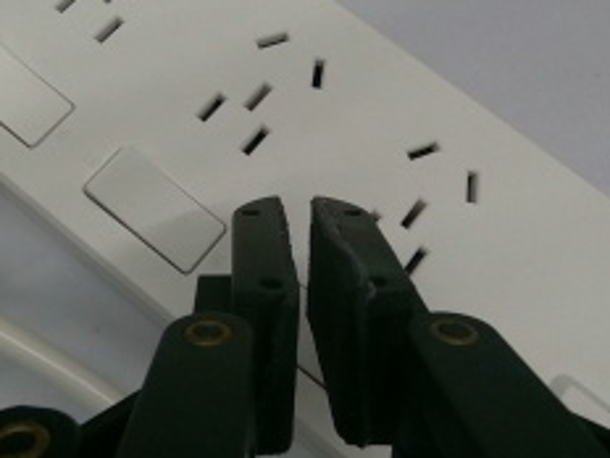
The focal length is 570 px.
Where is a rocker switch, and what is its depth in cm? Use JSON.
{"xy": [153, 209], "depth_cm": 12.1}
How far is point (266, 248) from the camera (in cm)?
8.8
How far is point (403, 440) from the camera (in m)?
0.077
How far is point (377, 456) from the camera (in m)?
0.096
